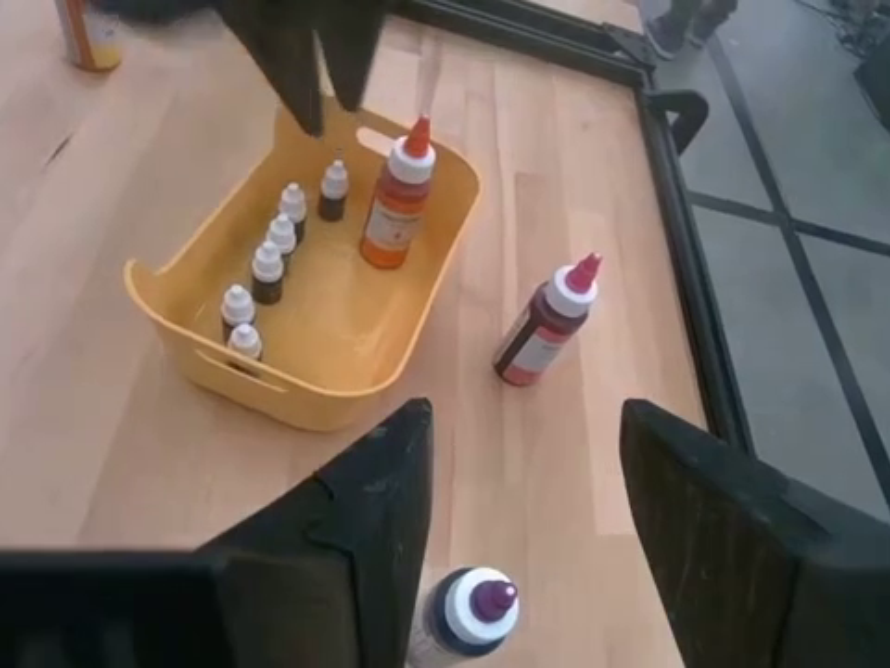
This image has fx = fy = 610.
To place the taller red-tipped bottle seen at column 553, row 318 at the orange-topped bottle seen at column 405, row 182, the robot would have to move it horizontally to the left in the image.
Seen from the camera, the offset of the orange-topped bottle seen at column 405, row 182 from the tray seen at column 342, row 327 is 0.043 m right, 0.088 m up and 0.023 m back.
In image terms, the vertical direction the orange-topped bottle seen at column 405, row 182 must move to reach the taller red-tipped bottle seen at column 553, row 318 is down.
